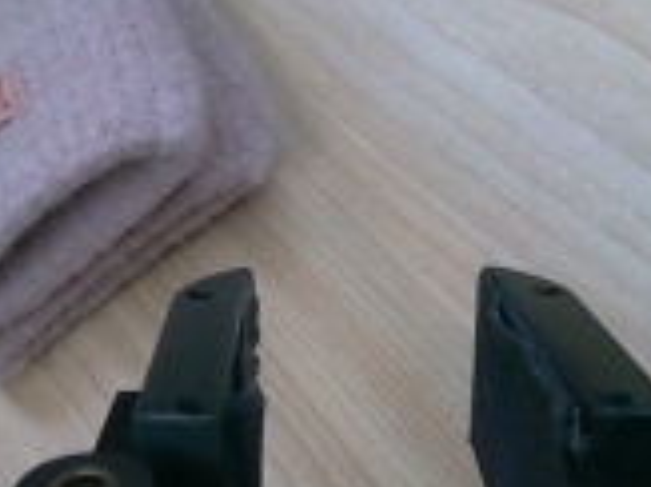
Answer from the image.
what is distance of the cuff at [29, 141] to the camera
Reply in plain English.
About 0.149m from the camera.
what is distance of point [45, 397] to the camera
Reply in plain English.
About 0.171m from the camera.
what is distance of point [153, 285] to the camera
Reply in plain English.
About 0.175m from the camera.
what is distance of point [125, 161] to the camera
Reply in plain English.
About 0.151m from the camera.
